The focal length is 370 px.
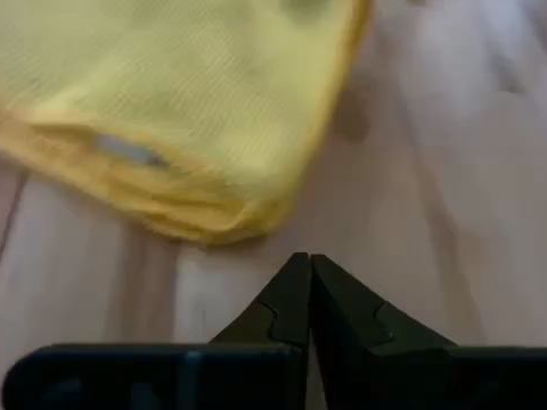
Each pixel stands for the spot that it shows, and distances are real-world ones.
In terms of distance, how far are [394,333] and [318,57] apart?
0.129 m

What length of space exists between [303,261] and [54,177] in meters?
0.080

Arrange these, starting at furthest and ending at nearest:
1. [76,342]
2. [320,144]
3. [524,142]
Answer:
[524,142] → [320,144] → [76,342]

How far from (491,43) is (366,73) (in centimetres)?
10.6

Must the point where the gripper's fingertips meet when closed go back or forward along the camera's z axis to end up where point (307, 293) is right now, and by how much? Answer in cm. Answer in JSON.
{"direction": "back", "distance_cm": 3.1}

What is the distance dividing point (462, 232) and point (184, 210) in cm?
10.5

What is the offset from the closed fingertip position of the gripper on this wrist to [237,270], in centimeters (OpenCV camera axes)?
(-2.3, 0.0, 0.3)

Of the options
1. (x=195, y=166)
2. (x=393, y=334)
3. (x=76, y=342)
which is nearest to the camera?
(x=393, y=334)

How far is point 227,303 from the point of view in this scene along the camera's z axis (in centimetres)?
10.6

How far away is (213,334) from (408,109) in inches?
5.21

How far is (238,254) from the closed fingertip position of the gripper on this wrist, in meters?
0.024

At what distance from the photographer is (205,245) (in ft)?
0.373

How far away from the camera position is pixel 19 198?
0.107 metres

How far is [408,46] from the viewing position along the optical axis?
197 millimetres

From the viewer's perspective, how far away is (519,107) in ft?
0.638

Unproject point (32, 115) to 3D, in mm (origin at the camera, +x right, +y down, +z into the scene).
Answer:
(-76, -28, 118)

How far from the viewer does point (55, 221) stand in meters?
0.106

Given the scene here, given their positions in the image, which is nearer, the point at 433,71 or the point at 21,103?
the point at 21,103

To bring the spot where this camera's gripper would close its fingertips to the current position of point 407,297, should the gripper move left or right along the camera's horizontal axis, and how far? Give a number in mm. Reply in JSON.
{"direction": "right", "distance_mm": 32}

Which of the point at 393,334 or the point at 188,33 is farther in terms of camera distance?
the point at 188,33

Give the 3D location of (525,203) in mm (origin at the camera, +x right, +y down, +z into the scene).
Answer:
(111, -1, 158)

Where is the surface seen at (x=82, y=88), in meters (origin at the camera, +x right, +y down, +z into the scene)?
(-0.064, -0.039, 0.125)

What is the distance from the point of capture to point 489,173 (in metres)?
0.162

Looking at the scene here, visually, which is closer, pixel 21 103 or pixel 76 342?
pixel 76 342

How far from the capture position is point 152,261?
107 millimetres

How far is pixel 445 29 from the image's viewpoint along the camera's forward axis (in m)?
0.216
